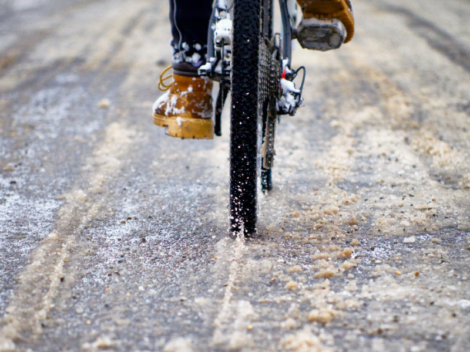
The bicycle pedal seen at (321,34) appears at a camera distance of one hundred eighteen centimetres.
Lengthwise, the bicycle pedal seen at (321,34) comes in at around ten centimetres.
